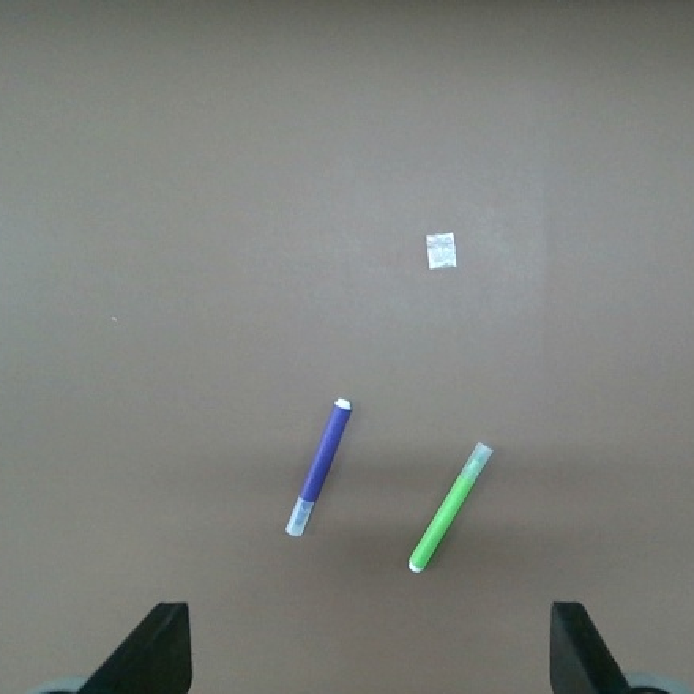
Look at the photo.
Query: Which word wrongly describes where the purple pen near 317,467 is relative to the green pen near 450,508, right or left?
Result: right
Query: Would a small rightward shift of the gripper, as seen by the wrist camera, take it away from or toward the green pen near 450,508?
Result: toward
